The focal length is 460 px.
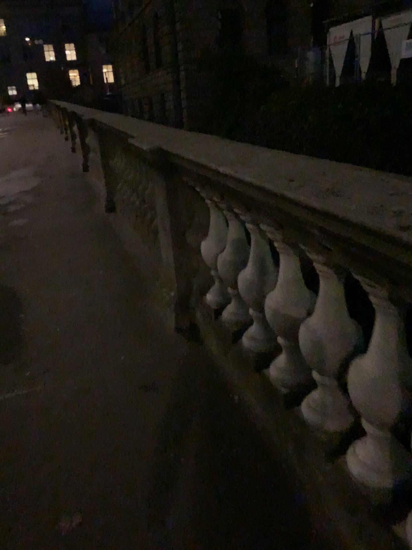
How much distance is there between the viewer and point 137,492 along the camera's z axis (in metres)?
1.64

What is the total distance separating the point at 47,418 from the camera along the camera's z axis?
2070 millimetres

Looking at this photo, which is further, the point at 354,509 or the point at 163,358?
the point at 163,358

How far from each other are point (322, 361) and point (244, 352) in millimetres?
665

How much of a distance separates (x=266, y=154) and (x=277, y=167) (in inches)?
9.4

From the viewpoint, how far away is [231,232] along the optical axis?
6.86ft

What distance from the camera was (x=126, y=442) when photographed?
188cm

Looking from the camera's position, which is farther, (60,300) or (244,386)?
(60,300)

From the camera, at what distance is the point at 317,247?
117 centimetres

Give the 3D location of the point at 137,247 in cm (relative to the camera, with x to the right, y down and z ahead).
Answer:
(-60, -20, 410)

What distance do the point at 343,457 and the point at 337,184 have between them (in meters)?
0.78

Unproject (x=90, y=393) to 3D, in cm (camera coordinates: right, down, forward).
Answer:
(-55, 60, 222)

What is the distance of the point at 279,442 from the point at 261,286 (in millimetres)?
584

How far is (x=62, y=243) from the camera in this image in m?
4.52

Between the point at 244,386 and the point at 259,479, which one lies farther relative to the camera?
the point at 244,386

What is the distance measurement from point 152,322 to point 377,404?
1.87 m

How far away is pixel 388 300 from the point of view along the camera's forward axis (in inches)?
40.9

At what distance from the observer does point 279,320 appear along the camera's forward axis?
5.33 ft

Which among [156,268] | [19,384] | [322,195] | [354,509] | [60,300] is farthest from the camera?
[156,268]

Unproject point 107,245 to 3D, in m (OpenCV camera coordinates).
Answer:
(-0.92, -0.23, 4.32)

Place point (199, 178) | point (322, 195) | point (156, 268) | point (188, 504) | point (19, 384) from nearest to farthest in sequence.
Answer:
point (322, 195) < point (188, 504) < point (199, 178) < point (19, 384) < point (156, 268)

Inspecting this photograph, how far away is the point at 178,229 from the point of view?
8.40 ft

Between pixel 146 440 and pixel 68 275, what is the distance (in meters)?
2.11
